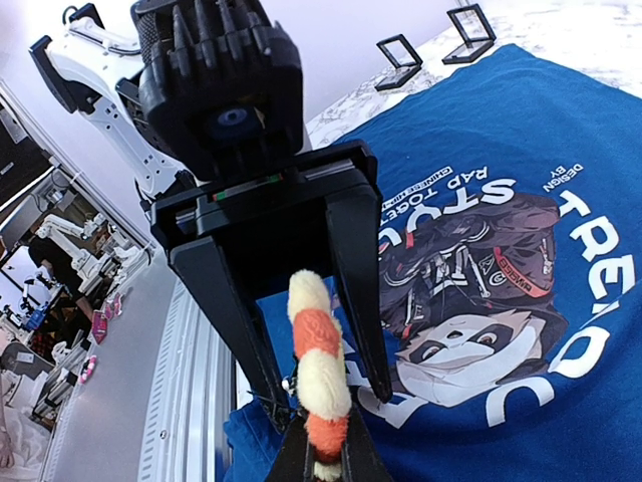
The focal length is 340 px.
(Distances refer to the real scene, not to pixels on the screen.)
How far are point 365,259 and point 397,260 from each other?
13.9 centimetres

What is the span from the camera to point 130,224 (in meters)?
0.80

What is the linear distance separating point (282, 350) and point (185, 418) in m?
0.15

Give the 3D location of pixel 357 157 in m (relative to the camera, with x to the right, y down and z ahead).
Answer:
(0.015, -0.036, 0.148)

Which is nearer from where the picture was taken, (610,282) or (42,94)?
(610,282)

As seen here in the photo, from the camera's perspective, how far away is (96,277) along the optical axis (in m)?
1.20

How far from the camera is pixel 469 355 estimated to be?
165 millimetres

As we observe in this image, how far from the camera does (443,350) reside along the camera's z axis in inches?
6.97

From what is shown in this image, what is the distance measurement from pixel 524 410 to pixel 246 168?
15.8 centimetres

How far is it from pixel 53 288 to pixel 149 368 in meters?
3.51

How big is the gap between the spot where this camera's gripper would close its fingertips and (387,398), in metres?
0.03

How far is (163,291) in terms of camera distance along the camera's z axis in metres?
0.59

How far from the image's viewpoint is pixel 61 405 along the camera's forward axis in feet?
1.86

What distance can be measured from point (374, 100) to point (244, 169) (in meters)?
0.48

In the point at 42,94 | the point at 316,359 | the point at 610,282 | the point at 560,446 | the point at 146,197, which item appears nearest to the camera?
the point at 316,359

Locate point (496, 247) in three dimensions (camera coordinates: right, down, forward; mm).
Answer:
(115, 5, 207)

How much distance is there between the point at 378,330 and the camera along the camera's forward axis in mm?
119

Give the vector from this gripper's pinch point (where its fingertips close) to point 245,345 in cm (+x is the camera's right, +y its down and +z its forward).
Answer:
(-2.8, -1.5, 2.2)

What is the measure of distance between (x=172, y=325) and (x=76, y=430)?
30.2 cm

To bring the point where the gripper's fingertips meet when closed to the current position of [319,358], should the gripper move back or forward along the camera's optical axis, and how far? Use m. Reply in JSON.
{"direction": "back", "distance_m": 0.017}

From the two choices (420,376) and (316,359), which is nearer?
(316,359)

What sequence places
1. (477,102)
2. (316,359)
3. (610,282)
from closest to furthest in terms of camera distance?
1. (316,359)
2. (610,282)
3. (477,102)

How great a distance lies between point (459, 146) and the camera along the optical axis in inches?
12.12

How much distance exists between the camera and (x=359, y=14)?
66.0 cm

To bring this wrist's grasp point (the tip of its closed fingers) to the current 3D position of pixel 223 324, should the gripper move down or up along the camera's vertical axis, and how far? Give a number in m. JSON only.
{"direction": "up", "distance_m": 0.022}

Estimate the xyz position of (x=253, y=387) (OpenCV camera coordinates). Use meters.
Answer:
(-0.025, 0.053, 0.113)

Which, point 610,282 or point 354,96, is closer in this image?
point 610,282
